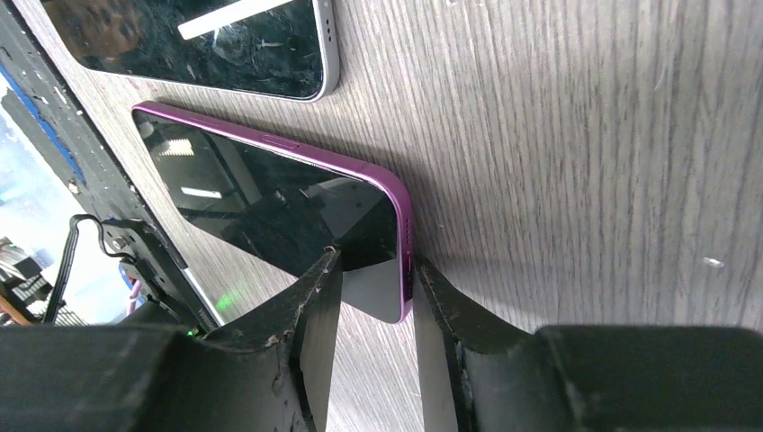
How far does the purple phone sit from the gripper fingertips?
42 mm

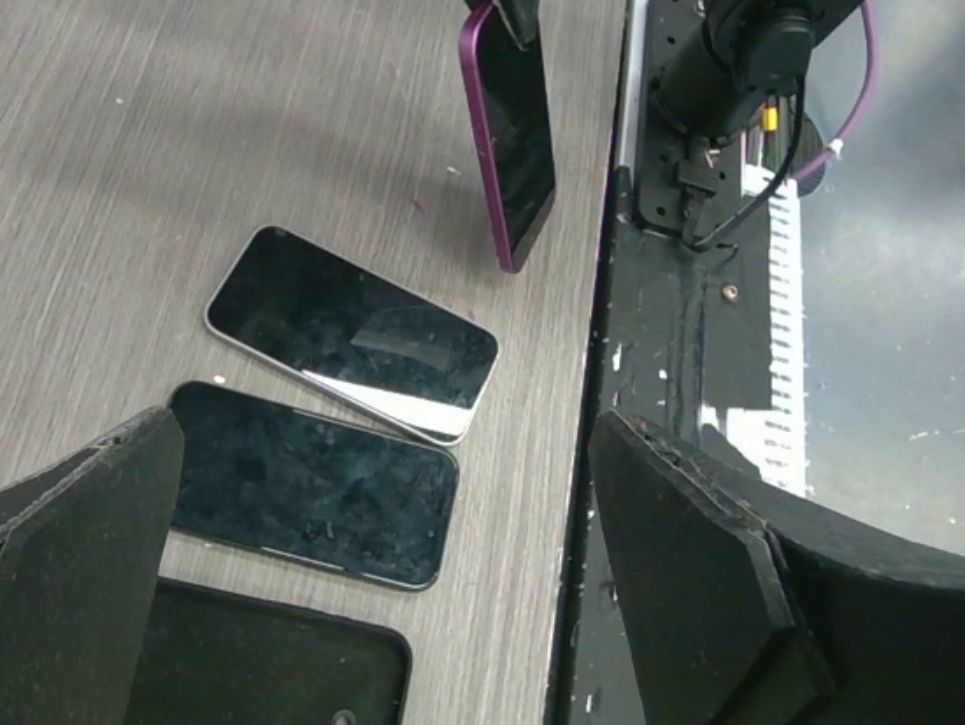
How far does the black phone case located at <260, 673> sit from the gripper fingertips?
238 mm

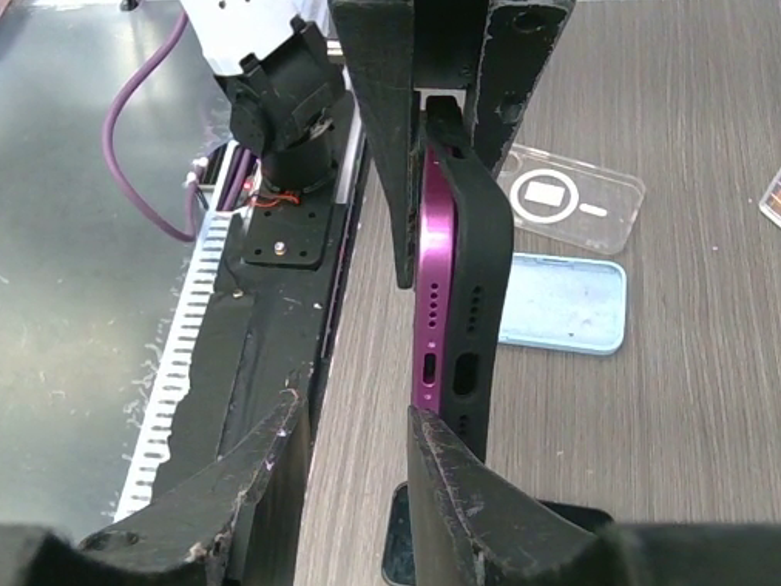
How far does the purple phone located at <434, 258> sit from the gripper fingertips?
40 mm

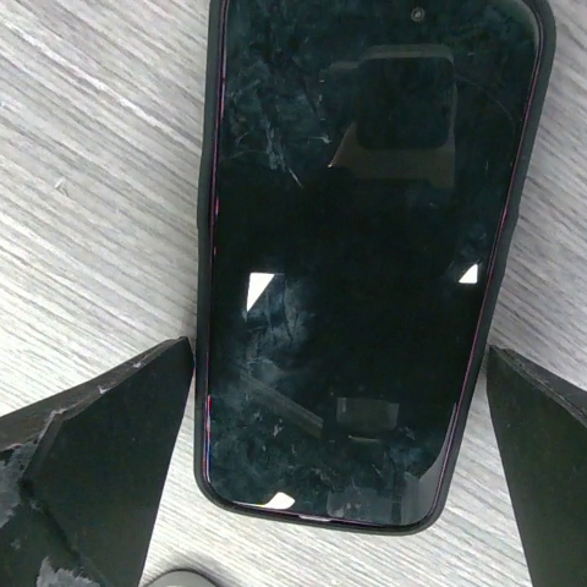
How far does the black phone case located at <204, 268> sit from the gripper fingertips?
43 mm

